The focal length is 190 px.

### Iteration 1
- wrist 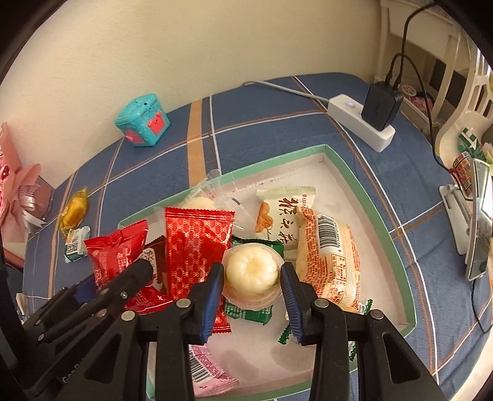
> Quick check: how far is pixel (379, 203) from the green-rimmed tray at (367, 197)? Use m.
Roughly 0.043 m in a straight line.

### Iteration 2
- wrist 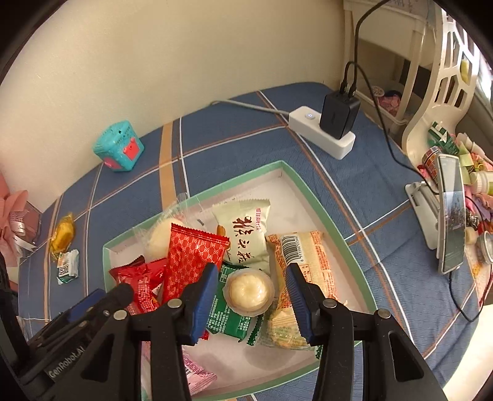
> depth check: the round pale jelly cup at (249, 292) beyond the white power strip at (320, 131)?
No
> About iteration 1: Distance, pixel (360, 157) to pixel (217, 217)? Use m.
Straight line: 0.214 m.
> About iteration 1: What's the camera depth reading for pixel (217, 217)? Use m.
Somewhere near 0.159 m.

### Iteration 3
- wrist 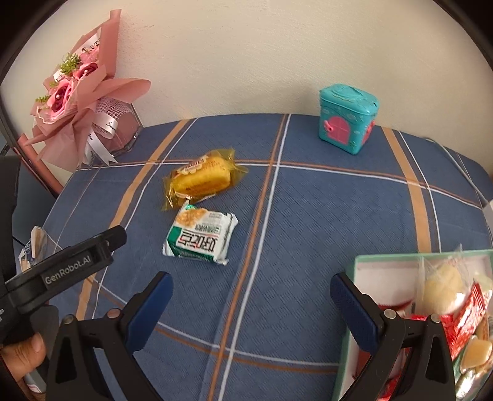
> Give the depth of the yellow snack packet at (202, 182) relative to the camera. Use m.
Depth: 0.215 m.
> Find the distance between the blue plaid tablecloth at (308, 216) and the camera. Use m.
Looks like 0.202 m.
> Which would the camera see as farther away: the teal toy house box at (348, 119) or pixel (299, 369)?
I'd go with the teal toy house box at (348, 119).
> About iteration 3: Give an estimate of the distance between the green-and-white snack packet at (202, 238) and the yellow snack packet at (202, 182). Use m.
About 0.070 m apart.
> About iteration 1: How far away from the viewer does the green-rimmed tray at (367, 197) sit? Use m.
Looks like 0.171 m.
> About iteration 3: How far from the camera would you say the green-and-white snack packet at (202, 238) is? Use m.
The camera is 0.181 m from the green-and-white snack packet at (202, 238).
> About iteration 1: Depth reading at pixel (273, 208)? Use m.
Looks like 0.189 m.
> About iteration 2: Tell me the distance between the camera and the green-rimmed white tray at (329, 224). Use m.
Depth: 0.197 m.
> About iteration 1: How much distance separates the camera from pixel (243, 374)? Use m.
Looks like 0.144 m.
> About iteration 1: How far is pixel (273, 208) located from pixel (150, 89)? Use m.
Estimated: 0.379 m.
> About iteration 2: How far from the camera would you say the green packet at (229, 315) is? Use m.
It's roughly 0.165 m from the lens.
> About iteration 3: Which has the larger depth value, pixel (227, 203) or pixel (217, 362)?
pixel (227, 203)
